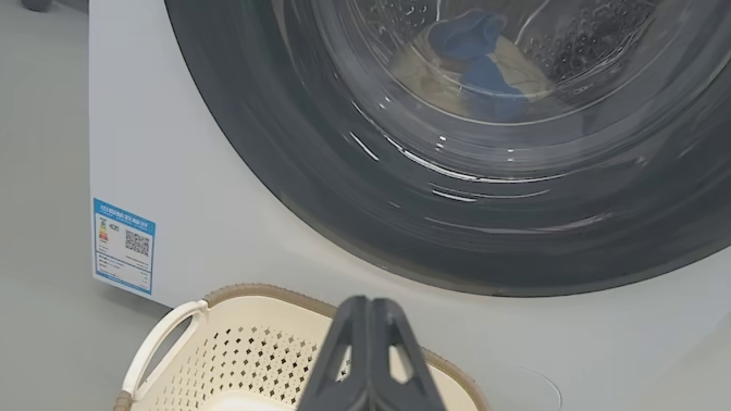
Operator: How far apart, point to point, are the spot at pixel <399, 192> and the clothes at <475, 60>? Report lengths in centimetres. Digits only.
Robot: 11.5
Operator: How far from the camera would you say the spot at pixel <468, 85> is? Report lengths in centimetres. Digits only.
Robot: 37.9
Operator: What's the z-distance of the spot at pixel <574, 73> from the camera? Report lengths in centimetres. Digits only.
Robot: 37.2
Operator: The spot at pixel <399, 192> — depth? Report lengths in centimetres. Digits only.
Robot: 42.2
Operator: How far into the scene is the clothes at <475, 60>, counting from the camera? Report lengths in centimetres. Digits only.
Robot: 37.0
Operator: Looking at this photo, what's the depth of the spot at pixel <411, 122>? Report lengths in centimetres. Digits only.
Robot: 39.3
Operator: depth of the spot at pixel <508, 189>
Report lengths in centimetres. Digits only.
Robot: 41.9
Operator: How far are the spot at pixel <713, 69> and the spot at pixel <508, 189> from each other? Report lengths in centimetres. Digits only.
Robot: 15.6
